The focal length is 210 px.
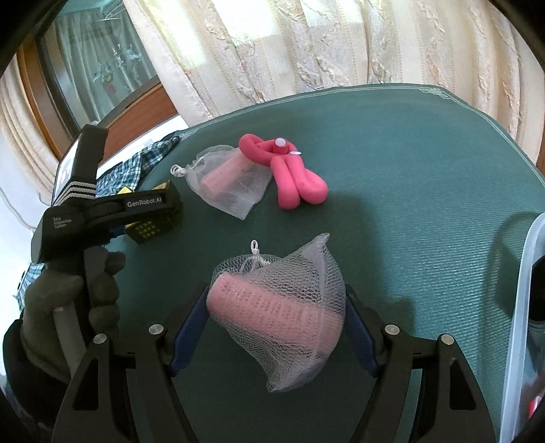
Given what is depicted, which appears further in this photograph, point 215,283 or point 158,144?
point 158,144

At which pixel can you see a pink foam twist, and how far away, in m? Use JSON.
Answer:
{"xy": [286, 170], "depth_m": 0.185}

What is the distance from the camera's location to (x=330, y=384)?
0.096 meters

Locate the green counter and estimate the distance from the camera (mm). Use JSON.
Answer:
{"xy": [409, 177], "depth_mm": 175}

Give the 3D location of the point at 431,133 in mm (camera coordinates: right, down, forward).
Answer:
(226, -140, 211)

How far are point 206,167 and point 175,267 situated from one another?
11.3 centimetres

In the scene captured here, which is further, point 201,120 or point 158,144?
point 201,120

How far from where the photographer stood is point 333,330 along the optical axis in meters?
0.088

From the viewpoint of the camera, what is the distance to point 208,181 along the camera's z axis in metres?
0.208

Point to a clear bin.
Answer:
(526, 307)

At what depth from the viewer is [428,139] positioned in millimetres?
204

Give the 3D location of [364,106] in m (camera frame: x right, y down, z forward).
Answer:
(0.167, -0.228, 0.306)

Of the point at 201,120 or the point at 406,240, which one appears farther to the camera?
the point at 201,120

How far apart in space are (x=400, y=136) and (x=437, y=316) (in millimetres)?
232

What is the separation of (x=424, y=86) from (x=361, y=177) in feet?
1.499

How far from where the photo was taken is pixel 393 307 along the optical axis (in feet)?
0.369

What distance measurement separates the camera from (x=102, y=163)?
24.84 inches

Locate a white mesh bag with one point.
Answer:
[278,307]

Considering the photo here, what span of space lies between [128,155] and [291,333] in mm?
808

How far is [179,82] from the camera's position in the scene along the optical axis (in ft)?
1.343

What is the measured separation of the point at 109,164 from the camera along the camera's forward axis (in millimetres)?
636
